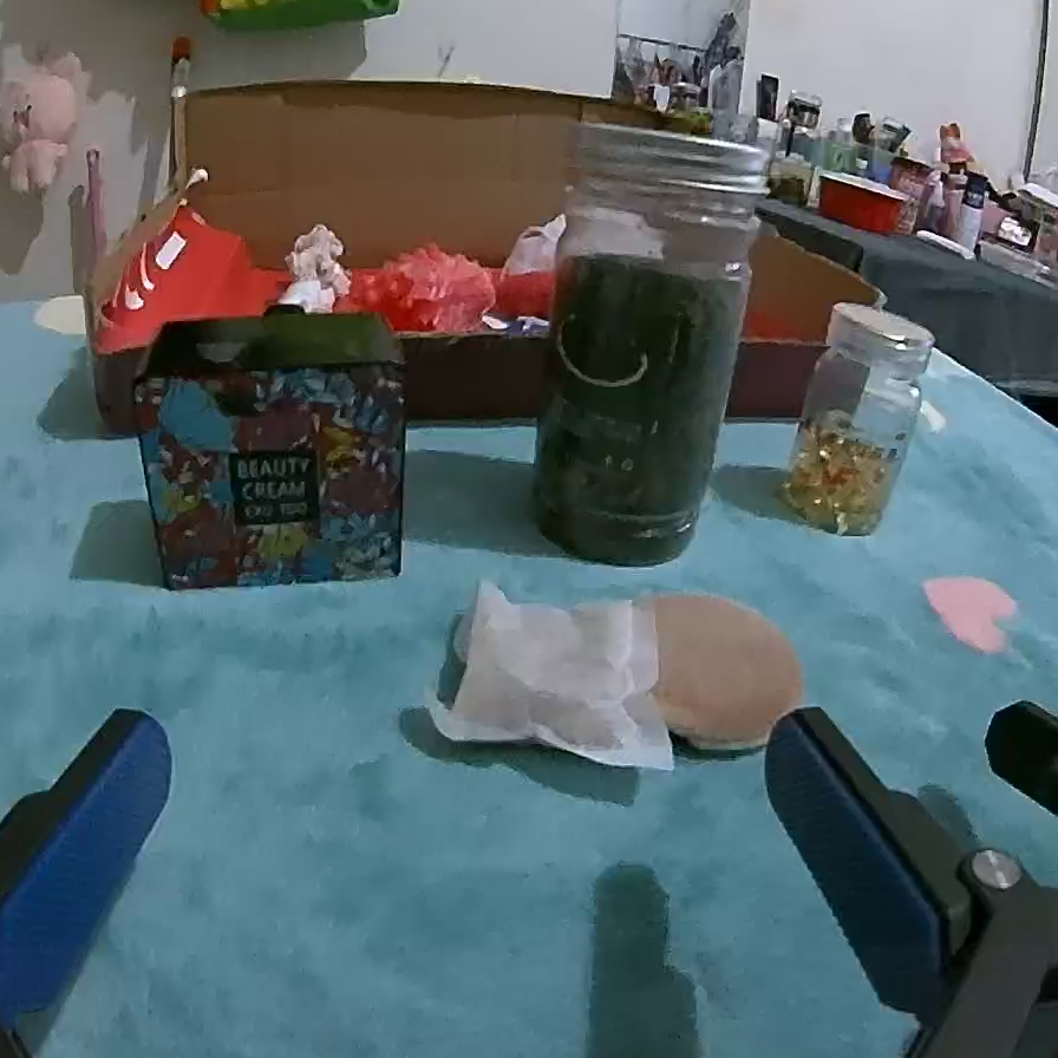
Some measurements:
To start with the leftmost of the two items in the image, which should the arm pick up, the round tan powder puff or the white crumpled wrapper?
the white crumpled wrapper
Pushed sideways the short way to the frame's border, which border does the round tan powder puff hit, left or right?
right
If you push the colourful cream box at (275, 467) toward the centre of the photo, on which side of it are you, left or right?
left
Where, left or right, would the colourful cream box at (275, 467) be in a top-bottom flipped copy of the picture?
left
